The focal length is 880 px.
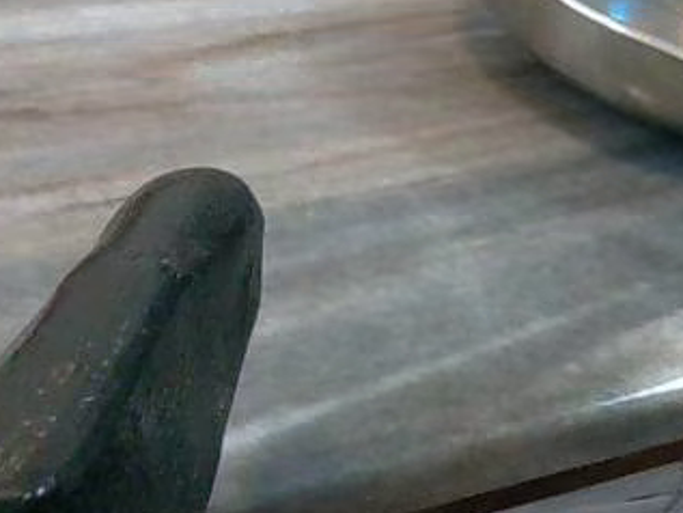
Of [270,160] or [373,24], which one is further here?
[373,24]

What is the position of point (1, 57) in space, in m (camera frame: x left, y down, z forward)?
(0.089, -0.053, 0.240)

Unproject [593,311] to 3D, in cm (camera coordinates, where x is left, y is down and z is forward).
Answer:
(-5.2, 1.1, 17.8)

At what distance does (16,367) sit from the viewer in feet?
0.225

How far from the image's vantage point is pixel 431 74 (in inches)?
9.89

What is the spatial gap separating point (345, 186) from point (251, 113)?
1.50 inches

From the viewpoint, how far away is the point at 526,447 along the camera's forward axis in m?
0.157

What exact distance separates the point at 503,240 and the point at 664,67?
0.190ft

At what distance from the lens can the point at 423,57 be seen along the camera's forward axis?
10.21 inches

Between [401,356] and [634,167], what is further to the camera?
[634,167]

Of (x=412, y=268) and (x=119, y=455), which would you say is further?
(x=412, y=268)

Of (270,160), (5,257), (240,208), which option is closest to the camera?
(240,208)

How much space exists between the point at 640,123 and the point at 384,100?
0.073m

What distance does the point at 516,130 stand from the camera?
23.1 centimetres

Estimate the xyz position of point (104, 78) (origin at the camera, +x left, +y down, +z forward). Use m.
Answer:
(0.061, -0.047, 0.235)

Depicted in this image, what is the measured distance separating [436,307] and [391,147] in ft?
0.190

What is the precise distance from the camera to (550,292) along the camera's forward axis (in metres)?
0.181

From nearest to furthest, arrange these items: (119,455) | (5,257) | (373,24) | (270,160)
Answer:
(119,455)
(5,257)
(270,160)
(373,24)

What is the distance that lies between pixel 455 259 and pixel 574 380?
1.49 inches

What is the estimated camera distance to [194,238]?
0.085 m

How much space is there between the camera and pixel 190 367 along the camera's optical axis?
8.0 centimetres

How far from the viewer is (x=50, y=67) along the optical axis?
0.781 feet

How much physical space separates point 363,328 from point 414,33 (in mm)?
132
